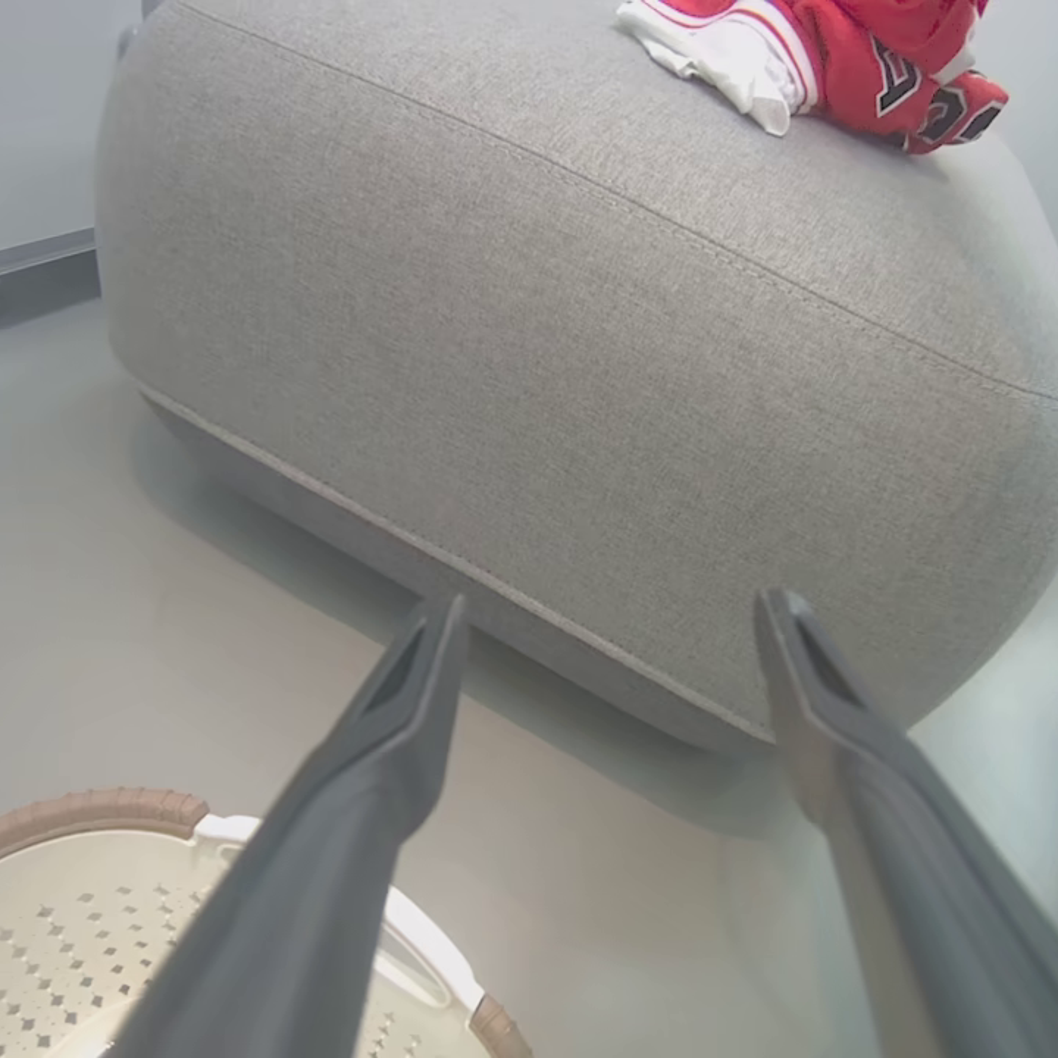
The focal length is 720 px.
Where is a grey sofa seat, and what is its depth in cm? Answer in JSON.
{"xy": [632, 357], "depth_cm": 29.7}
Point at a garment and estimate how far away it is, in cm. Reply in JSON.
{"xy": [854, 60], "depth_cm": 35.8}
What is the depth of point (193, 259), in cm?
35.4
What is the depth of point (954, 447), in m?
0.282
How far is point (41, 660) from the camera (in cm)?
39.5
